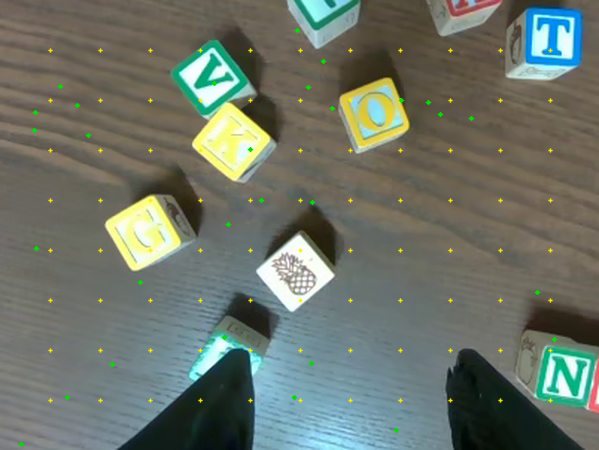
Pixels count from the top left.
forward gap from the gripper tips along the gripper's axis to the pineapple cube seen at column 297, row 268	0.141m
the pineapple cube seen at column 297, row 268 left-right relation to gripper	Left
